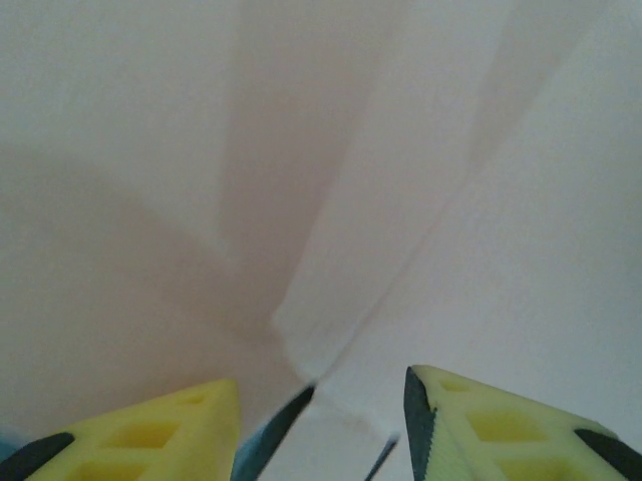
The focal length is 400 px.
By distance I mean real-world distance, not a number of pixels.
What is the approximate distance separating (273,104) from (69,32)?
4.6 cm

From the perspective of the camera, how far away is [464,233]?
0.121 m

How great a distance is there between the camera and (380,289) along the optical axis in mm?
116

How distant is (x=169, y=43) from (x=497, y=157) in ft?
0.312

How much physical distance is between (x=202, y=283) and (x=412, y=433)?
2.40 inches

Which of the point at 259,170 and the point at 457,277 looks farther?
the point at 457,277

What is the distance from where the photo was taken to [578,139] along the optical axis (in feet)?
0.412

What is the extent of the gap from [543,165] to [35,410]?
0.158 metres

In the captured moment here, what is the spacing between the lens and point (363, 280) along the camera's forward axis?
11.4 centimetres

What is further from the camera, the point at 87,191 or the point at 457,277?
the point at 457,277

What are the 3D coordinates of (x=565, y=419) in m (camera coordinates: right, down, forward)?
(0.041, 0.029, 0.064)

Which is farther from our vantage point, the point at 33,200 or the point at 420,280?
the point at 420,280

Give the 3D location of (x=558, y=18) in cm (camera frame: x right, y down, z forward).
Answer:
(7.2, -6.6, 11.6)

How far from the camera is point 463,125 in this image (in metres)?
0.114

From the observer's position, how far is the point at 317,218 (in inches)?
4.21

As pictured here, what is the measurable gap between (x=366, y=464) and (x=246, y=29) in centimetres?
13.1

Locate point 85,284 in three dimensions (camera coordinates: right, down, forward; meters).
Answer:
(-0.056, 0.010, 0.094)

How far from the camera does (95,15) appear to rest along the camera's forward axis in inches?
3.35

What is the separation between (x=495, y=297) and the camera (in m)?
0.128

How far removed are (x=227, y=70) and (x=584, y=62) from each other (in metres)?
0.109

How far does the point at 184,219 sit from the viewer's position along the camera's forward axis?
0.098 m
